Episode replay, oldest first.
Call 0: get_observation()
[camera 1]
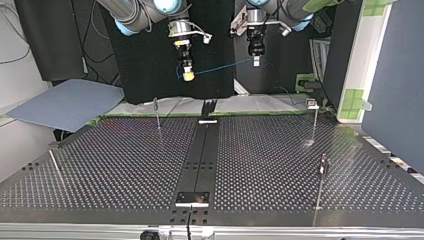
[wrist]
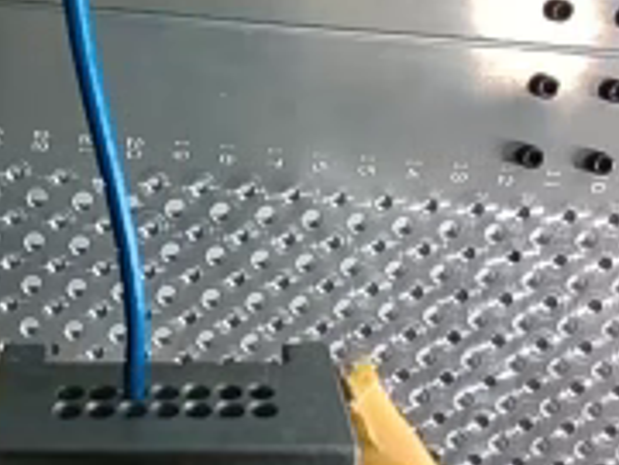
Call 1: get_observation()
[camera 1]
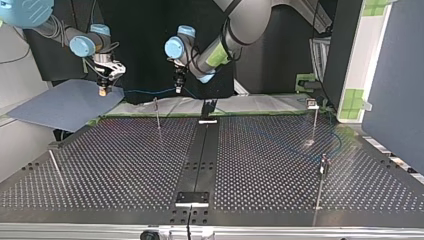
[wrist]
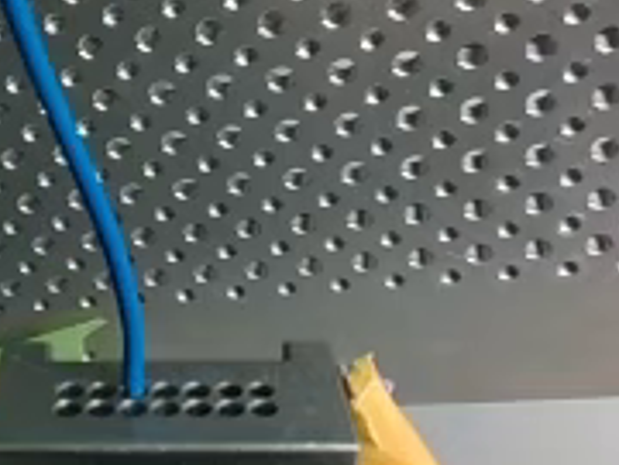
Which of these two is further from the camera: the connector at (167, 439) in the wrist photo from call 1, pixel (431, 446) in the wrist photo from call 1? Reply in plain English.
My answer is pixel (431, 446) in the wrist photo from call 1.
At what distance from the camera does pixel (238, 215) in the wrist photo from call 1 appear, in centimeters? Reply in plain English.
Approximately 38.2 centimetres.
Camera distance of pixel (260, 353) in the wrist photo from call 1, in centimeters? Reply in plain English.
It's about 42.6 centimetres away.
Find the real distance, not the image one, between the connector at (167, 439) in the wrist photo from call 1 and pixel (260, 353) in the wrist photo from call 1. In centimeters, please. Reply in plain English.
31.6 centimetres
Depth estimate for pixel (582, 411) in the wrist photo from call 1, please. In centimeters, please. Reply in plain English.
I'd say 44.4 centimetres.
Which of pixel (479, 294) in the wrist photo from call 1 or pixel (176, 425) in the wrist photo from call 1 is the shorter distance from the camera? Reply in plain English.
The closer one is pixel (176, 425) in the wrist photo from call 1.
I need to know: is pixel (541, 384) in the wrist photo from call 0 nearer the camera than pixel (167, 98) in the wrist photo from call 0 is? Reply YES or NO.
NO
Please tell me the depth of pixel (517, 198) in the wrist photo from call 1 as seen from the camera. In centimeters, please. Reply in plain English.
About 37.5 centimetres.
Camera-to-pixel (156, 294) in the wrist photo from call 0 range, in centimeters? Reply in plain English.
Close to 45.3 centimetres.
